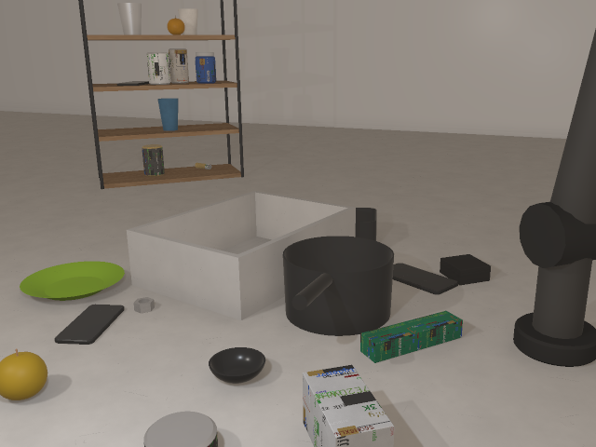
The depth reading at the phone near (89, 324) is 40.7 in.
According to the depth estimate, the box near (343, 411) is 26.0 in from the camera.
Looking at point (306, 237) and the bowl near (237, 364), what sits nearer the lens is the bowl near (237, 364).
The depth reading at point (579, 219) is 32.8 in.
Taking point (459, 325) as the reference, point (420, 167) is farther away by 55.3 in.
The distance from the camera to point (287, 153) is 107.4 in.
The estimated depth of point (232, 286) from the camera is 41.2 in.
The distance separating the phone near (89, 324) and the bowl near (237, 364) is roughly 12.0 in.
